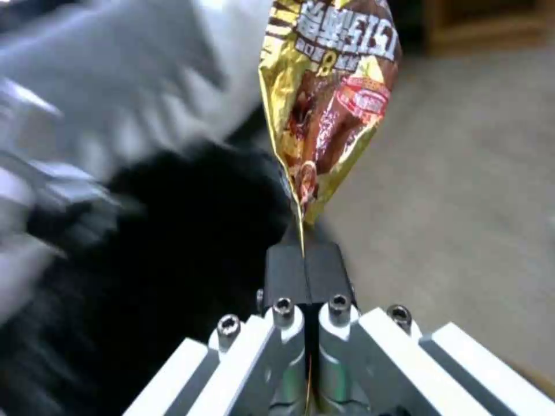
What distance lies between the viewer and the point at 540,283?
18.31 inches

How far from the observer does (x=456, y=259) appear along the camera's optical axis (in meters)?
0.55

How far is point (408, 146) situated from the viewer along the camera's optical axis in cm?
85.5

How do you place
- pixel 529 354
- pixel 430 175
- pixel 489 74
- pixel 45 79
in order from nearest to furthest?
1. pixel 529 354
2. pixel 45 79
3. pixel 430 175
4. pixel 489 74

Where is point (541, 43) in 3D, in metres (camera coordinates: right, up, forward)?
(0.927, 0.425, 0.994)

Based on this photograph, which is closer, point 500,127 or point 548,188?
point 548,188

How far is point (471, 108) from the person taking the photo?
874mm

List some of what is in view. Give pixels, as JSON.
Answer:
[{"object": "yellow-brown snack wrapper", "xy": [329, 97]}]

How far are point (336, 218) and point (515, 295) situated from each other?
382 mm

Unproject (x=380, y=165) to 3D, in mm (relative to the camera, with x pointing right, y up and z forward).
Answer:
(305, 87, 843)

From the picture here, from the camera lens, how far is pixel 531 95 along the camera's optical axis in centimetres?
81.7

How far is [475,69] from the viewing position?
3.375 feet

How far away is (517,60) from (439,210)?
0.68m

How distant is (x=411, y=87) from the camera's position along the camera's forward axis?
1.11m

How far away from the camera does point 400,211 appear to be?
68.7cm

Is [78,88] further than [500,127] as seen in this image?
No

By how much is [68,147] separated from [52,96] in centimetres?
6.9

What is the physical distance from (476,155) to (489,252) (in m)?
0.28
